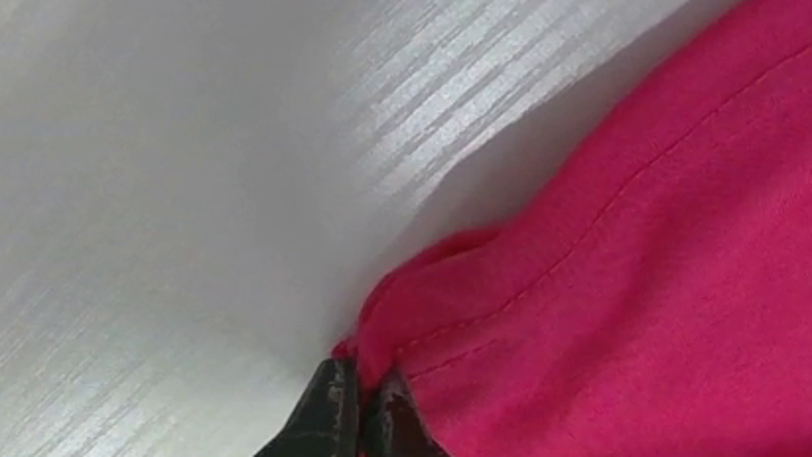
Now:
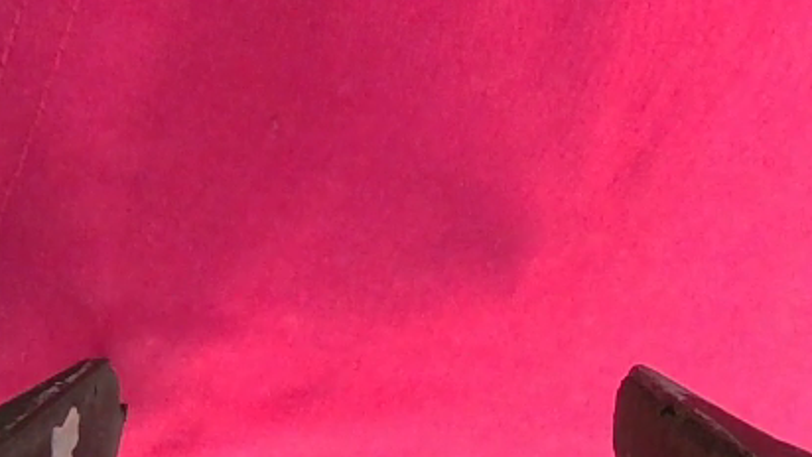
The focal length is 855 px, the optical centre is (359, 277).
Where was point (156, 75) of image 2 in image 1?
out of view
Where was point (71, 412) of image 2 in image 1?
on the gripper
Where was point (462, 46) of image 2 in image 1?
out of view
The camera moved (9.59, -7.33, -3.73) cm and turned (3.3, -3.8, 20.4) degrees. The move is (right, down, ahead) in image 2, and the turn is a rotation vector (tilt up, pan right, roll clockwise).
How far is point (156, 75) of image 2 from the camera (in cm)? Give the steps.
In image 1: out of view, so can't triangulate
Depth ≈ 13.5 cm
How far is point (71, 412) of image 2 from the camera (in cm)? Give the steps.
In image 1: it moves with the camera, so can't triangulate
Depth ≈ 12.6 cm
